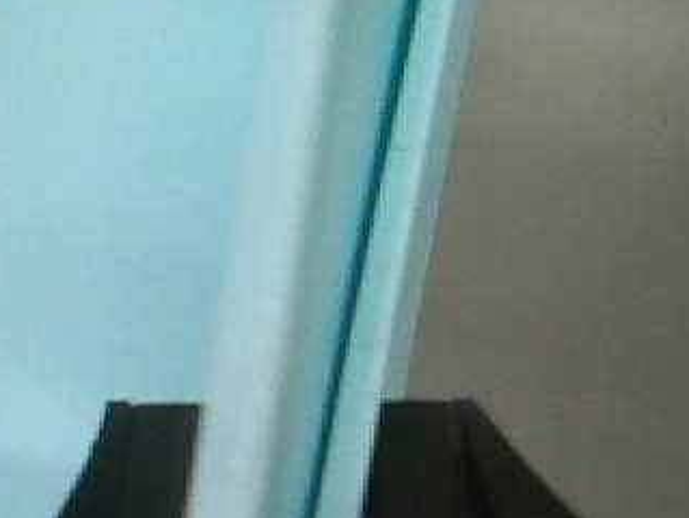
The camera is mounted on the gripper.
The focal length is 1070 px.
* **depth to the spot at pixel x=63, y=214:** 20.1 centimetres.
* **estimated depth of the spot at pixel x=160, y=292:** 20.5 centimetres.
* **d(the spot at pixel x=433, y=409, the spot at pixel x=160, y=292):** 10.6 centimetres.
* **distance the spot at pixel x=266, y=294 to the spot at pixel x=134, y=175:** 12.6 centimetres.
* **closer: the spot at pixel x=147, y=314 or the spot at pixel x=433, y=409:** The spot at pixel x=433, y=409.
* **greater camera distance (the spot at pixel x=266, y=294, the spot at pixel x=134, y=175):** The spot at pixel x=134, y=175.
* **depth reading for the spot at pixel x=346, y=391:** 9.9 centimetres.
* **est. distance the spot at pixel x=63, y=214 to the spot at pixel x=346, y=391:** 11.8 centimetres.
